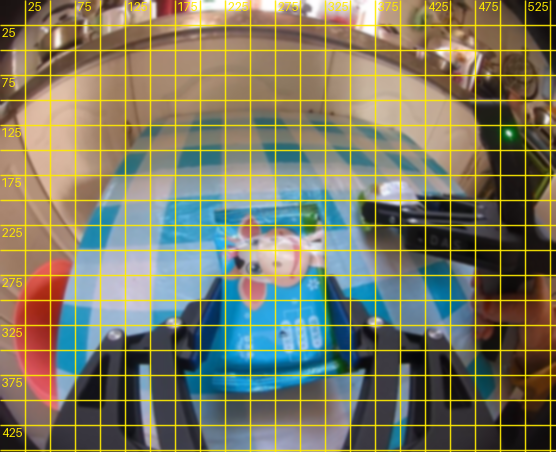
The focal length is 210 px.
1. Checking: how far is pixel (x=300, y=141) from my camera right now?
0.306 m
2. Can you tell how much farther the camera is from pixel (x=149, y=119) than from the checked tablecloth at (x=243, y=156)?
0.091 m
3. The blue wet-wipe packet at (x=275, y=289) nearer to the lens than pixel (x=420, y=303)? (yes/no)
yes
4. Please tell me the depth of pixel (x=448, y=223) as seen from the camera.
0.101 m
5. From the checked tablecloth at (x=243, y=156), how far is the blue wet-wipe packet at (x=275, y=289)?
0.193 m
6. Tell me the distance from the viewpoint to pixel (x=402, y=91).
0.385 m
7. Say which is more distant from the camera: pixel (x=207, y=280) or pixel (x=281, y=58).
pixel (x=281, y=58)
